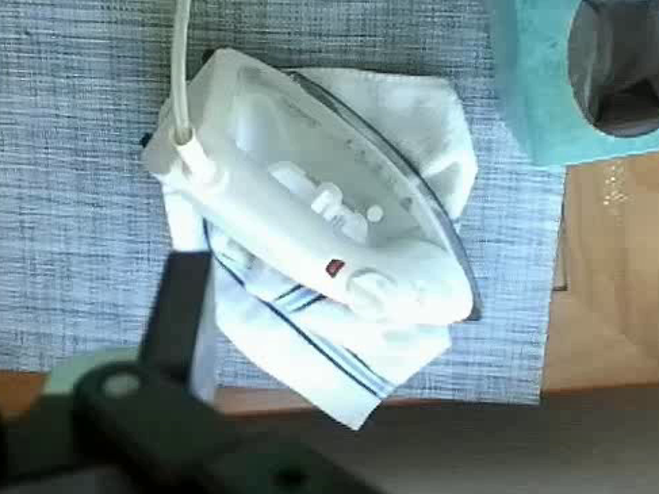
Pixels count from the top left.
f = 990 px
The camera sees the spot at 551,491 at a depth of 0.73 metres.
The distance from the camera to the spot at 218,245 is 0.70 metres.
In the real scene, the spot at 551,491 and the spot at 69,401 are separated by 0.66 metres, point to point.
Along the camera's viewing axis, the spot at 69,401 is 0.11 metres out.
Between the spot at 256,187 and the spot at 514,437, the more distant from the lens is the spot at 514,437.
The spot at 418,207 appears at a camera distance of 0.64 metres.
